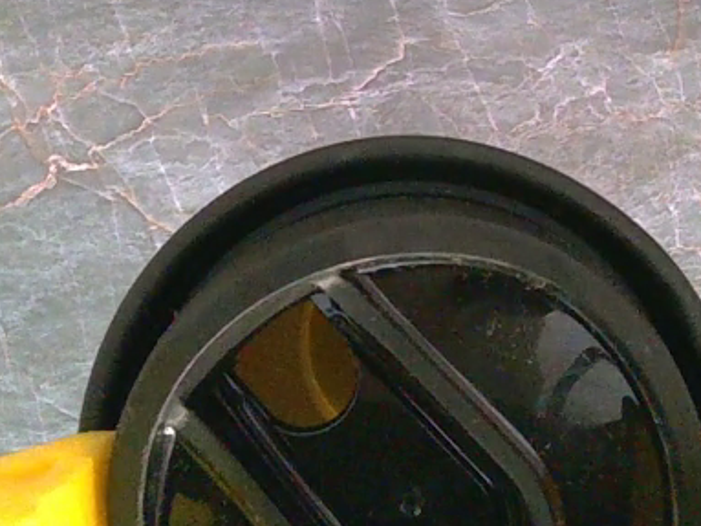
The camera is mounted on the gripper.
claw tip to the black round lid distance: 1.9 cm.
